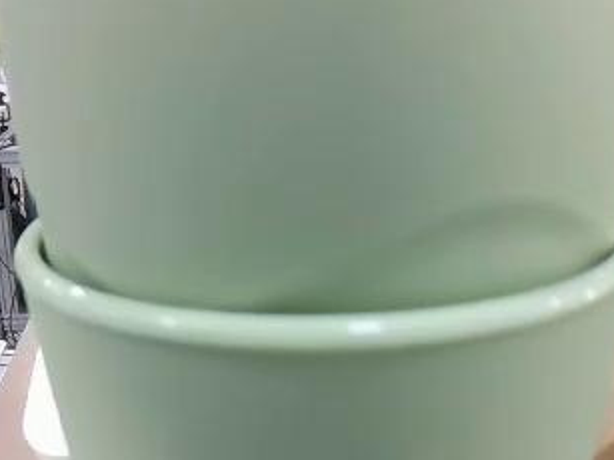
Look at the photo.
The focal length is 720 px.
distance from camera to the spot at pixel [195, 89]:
5.5 cm
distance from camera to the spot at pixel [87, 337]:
6.4 cm
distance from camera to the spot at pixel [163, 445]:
6.6 cm
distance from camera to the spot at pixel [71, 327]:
6.5 cm
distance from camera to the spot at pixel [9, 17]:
6.2 cm
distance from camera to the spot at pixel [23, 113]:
6.5 cm
